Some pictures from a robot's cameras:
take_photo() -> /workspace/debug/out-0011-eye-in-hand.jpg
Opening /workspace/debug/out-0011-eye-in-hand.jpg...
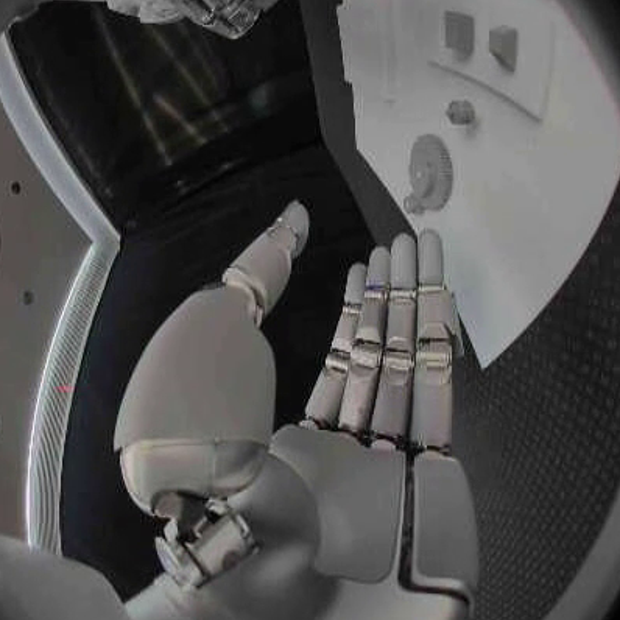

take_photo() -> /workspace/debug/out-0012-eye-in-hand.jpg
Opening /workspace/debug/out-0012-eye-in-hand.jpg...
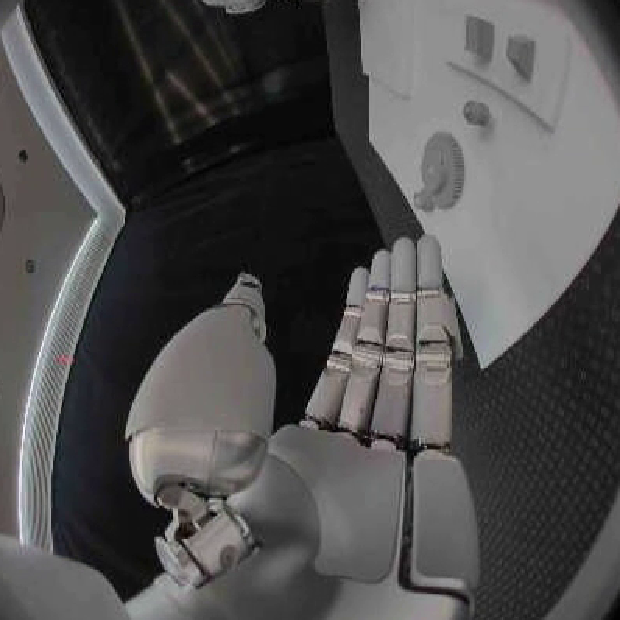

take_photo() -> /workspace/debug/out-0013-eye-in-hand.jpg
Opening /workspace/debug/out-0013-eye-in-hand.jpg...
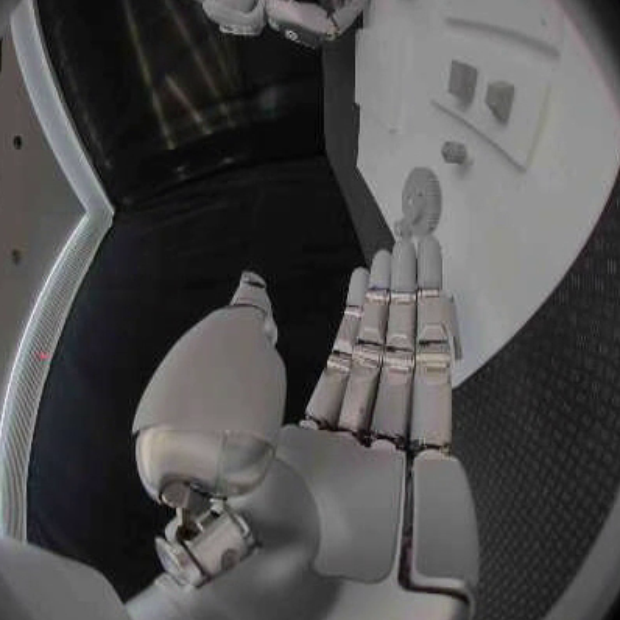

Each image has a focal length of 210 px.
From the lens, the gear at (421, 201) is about 191 mm away.
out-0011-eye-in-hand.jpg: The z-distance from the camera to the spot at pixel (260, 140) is 1237 mm.
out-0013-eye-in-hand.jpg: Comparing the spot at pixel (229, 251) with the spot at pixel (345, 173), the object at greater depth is the spot at pixel (229, 251).
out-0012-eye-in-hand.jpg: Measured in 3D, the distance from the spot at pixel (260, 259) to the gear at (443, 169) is 738 mm.
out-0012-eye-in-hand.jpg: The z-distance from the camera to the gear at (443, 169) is 162 mm.
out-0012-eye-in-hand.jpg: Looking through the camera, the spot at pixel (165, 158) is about 1224 mm away.
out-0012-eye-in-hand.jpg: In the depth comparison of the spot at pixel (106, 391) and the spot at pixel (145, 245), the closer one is the spot at pixel (106, 391).
